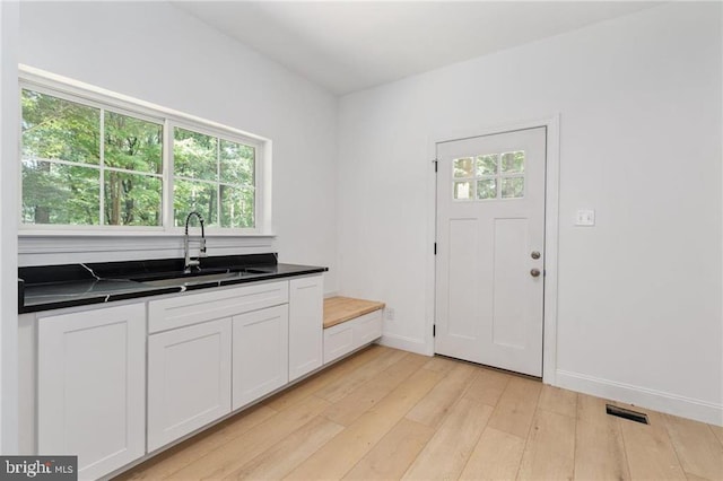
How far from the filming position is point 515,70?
8.87ft

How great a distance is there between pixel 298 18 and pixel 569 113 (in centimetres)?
213

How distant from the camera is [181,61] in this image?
89.7 inches

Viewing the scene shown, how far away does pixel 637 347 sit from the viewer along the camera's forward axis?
2.27m

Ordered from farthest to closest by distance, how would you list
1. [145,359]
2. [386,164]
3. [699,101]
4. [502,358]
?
[386,164] → [502,358] → [699,101] → [145,359]

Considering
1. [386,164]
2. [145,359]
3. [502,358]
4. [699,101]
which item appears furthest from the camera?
[386,164]

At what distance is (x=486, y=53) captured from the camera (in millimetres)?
2812

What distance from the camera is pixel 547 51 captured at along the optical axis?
8.43 feet

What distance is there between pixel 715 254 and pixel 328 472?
8.64 ft

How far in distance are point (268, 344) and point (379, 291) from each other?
59.7 inches

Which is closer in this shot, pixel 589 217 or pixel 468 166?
pixel 589 217

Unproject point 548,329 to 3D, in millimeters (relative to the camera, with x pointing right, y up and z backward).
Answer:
(1463, -694, -2572)

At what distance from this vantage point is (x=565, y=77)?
8.21ft

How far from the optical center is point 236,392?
1976mm

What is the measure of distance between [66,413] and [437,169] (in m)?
2.94

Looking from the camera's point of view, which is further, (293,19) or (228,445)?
(293,19)

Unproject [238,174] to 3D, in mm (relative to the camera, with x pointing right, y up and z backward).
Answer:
(-1069, 577, -2867)

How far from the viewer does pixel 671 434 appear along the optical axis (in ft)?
6.38

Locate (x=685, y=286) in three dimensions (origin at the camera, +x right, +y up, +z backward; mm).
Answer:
(2098, -297, -2131)

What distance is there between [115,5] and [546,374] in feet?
12.6

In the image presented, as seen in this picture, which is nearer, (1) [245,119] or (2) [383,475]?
(2) [383,475]

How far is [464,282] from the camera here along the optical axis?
9.73 ft

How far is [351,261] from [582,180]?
2226 mm
